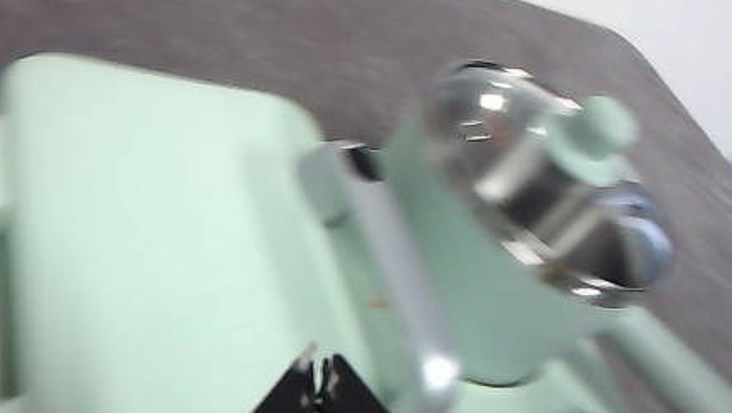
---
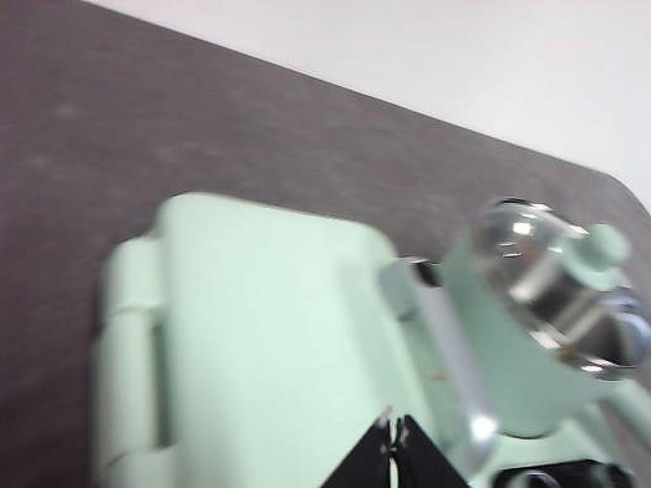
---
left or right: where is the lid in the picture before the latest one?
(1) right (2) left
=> 1
